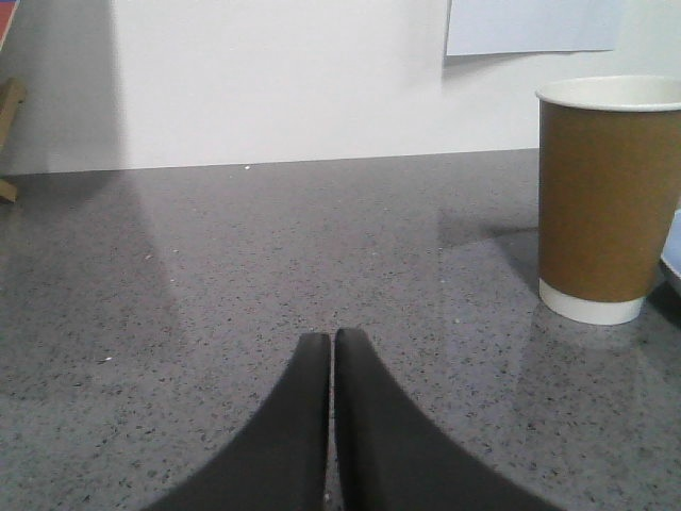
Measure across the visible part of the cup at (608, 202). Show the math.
Physical size ≈ 14.5 cm
Opposite edges: (608, 77), (608, 324)
Size in pixels = 324 - 77 = 247 px
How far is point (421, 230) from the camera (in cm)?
43.7
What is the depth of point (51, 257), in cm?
42.9
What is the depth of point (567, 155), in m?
0.279
